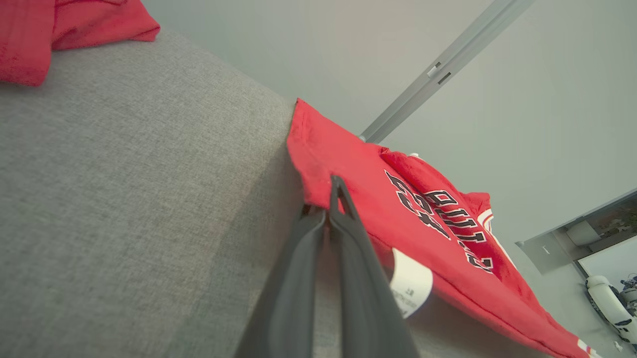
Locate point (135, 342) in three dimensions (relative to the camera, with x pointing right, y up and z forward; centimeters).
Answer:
(-7.0, -6.6, 8.9)

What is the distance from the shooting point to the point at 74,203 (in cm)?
10.3

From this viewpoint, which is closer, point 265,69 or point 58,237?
point 58,237

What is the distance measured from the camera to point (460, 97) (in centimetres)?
61.9

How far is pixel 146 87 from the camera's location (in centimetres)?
17.0

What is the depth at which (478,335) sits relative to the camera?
0.206 meters

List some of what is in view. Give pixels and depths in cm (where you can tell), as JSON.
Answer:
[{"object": "metal rail", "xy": [438, 70], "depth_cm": 57.0}, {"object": "garment", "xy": [323, 144]}]

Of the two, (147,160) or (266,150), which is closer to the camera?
(147,160)

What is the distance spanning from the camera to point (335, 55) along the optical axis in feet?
1.773

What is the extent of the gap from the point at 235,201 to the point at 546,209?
125.2cm

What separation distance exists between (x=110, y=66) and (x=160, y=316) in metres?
0.168

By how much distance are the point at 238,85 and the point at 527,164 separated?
3.057 feet

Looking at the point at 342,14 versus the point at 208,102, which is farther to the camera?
the point at 342,14

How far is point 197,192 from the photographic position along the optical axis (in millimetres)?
142

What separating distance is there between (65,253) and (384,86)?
0.616m

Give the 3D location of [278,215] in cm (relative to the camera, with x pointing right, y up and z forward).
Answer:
(-2.7, -3.0, 16.5)

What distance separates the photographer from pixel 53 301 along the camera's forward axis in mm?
82

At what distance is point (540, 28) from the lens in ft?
1.654
